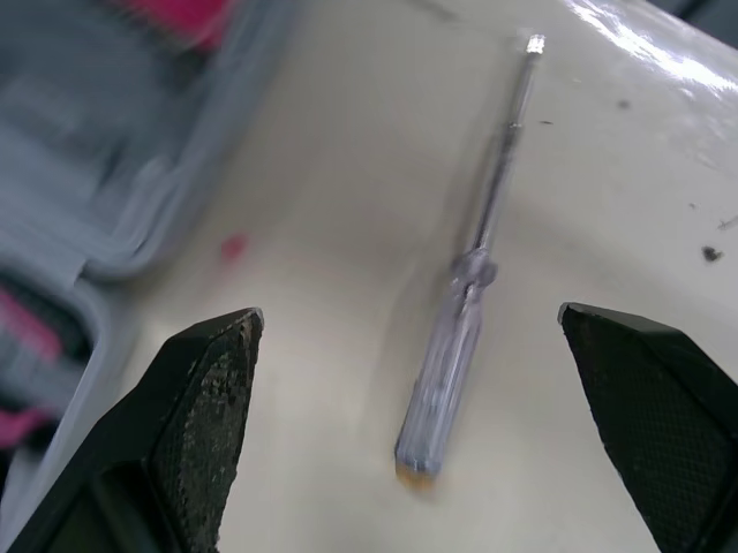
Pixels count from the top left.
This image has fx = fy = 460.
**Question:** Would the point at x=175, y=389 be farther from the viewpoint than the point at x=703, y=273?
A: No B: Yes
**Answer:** A

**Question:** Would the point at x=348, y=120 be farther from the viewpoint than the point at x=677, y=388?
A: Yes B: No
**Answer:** A

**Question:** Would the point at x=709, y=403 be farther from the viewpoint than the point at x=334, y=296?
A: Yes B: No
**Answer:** B

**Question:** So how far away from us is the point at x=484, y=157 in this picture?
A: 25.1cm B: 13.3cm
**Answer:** B

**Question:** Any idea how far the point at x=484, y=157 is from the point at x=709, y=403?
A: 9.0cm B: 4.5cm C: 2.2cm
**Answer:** A

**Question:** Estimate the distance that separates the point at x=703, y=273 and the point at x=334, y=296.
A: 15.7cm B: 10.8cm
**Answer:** B

